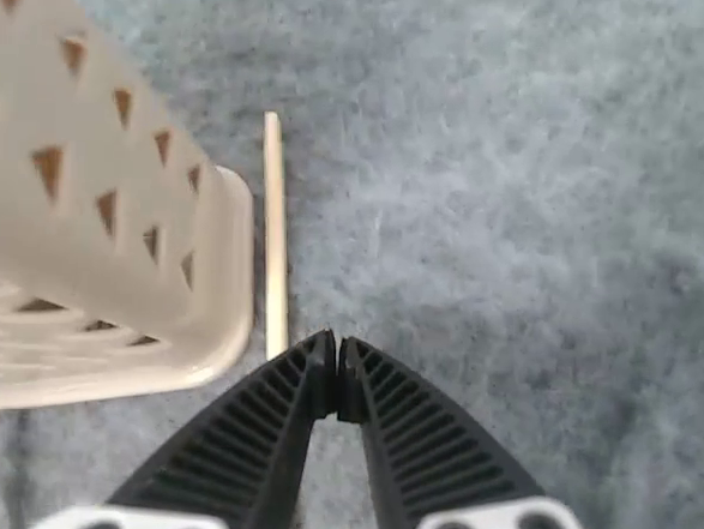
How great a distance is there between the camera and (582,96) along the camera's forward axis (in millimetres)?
162

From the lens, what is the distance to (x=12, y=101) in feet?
0.29

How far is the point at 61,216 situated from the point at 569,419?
11.8 centimetres

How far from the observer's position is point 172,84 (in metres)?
0.21

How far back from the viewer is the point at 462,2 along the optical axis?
0.19m

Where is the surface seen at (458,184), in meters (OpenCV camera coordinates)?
(0.032, -0.024, 0.162)

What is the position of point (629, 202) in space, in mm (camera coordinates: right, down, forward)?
(76, -17, 146)

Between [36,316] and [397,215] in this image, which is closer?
[36,316]

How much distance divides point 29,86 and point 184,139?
0.05 m

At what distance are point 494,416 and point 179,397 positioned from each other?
89 millimetres

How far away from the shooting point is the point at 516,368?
0.455 feet

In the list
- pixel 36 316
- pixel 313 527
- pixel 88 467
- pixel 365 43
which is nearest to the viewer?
pixel 36 316

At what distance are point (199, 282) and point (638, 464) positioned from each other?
0.12 metres

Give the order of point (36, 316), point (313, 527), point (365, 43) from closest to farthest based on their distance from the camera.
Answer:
point (36, 316), point (313, 527), point (365, 43)

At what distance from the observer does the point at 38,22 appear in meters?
0.10

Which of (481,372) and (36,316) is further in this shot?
(481,372)

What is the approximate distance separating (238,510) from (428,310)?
0.271 ft

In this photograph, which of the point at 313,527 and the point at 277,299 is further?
the point at 277,299

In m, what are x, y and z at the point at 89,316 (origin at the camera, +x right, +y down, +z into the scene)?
(-0.052, 0.010, 0.109)

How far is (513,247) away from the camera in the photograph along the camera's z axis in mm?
150

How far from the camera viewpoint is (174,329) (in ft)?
0.43

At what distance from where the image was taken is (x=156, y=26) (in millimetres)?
223
